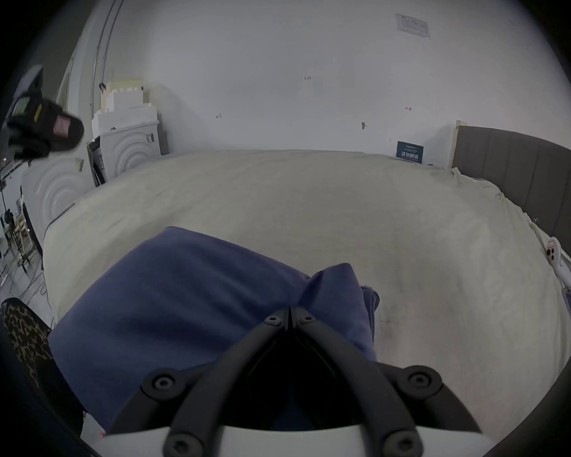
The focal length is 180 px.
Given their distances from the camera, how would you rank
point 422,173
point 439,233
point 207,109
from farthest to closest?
1. point 207,109
2. point 422,173
3. point 439,233

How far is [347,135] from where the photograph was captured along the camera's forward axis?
950 millimetres

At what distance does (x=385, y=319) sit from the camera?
0.120 meters

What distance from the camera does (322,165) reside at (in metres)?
0.543

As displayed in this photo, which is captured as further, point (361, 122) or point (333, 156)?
point (361, 122)

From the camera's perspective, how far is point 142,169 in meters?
0.769

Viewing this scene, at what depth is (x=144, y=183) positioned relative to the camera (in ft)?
1.608

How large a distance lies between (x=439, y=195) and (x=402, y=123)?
2.557ft

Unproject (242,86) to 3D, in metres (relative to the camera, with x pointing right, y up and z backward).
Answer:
(-0.300, 0.952, -0.956)

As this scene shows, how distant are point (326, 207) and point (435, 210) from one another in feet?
0.742

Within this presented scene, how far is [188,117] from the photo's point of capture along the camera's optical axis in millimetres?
1164

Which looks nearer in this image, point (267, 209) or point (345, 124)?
point (267, 209)

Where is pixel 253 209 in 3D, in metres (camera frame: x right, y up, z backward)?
(-0.051, 0.030, -0.285)

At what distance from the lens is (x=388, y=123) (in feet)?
2.731

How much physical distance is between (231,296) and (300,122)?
112.6 cm

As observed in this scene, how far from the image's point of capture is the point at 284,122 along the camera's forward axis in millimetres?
1018

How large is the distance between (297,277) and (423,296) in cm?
12.6

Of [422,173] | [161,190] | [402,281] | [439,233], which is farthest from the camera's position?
[422,173]

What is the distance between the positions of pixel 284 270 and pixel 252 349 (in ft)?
0.253

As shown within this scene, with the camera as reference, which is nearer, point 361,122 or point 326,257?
point 326,257

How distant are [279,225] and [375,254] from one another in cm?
12.8

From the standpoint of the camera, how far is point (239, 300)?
4.84 inches

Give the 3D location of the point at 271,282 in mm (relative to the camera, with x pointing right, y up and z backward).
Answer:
(-11, -40, -129)
